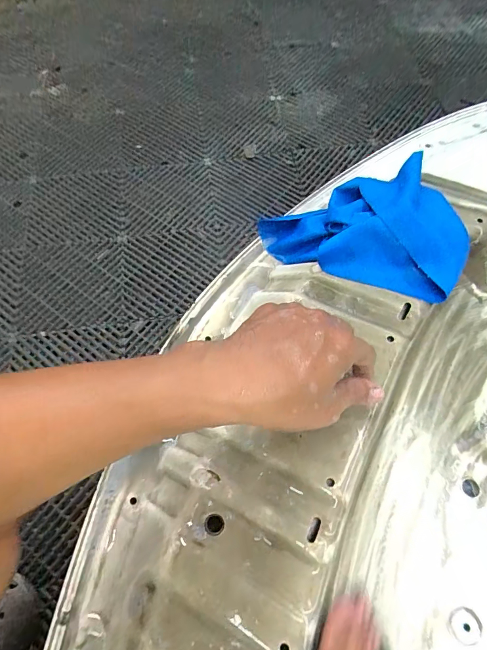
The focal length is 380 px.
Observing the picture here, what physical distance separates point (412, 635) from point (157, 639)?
220mm

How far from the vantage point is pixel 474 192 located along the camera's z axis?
1.546 ft

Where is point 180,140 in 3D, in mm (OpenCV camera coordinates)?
(-149, -438, 903)

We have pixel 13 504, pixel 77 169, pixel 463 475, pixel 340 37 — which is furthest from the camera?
pixel 340 37

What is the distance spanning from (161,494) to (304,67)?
114.8cm

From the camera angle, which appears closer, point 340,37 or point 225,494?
point 225,494

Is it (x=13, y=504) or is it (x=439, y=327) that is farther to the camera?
(x=439, y=327)

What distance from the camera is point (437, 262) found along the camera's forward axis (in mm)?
399

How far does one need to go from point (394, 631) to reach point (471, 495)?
0.15 m

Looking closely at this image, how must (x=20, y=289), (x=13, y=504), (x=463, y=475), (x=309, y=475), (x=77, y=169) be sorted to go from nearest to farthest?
1. (x=13, y=504)
2. (x=309, y=475)
3. (x=463, y=475)
4. (x=20, y=289)
5. (x=77, y=169)

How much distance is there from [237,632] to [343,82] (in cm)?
115.2

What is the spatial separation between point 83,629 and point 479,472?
0.40m

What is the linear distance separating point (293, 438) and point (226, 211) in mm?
603

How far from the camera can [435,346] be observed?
40.4 cm

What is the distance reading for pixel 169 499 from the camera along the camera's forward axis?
13.74 inches

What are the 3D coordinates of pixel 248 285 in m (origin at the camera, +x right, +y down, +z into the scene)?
(0.006, -0.049, 0.465)

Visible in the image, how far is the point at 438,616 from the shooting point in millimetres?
345

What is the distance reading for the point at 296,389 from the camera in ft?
0.80

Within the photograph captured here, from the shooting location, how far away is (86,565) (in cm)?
33.4

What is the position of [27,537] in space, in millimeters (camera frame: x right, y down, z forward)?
(-321, 315, 563)

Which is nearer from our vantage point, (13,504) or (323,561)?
(13,504)

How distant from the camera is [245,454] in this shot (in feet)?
1.11

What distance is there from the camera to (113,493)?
0.36 metres
